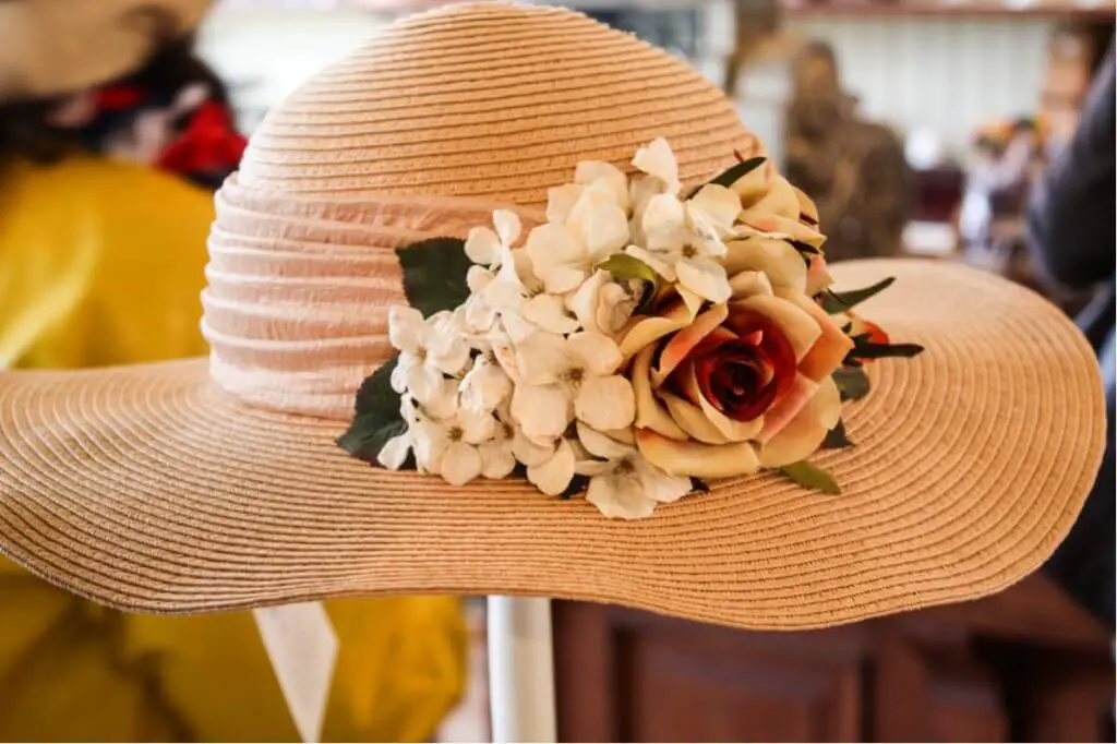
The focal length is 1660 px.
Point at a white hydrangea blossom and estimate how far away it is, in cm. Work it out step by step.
Pixel: (556, 336)
Endpoints: (453, 480), (677, 166)
Size in pixels = √((677 - 453)² + (480 - 166)²) = 386 px
Physical size ≈ 12.6 cm
Depth = focal length × physical size / size in pixels = 1660 × 12.6 / 386 = 54.2 cm
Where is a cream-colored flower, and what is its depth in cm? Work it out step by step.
Pixel: (569, 384)
Endpoints: (516, 385), (631, 384)
Size in pixels = √((631 - 516)² + (385 - 384)²) = 115 px
Physical size ≈ 3.7 cm
Depth = focal length × physical size / size in pixels = 1660 × 3.7 / 115 = 53.4 cm
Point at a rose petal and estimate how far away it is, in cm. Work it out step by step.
Pixel: (697, 457)
Endpoints: (637, 445), (758, 465)
Size in pixels = √((758 - 637)² + (465 - 445)²) = 123 px
Physical size ≈ 4.1 cm
Depth = focal length × physical size / size in pixels = 1660 × 4.1 / 123 = 55.3 cm
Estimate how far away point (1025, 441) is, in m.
0.598
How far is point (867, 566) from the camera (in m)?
0.542
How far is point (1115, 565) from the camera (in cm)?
71.2
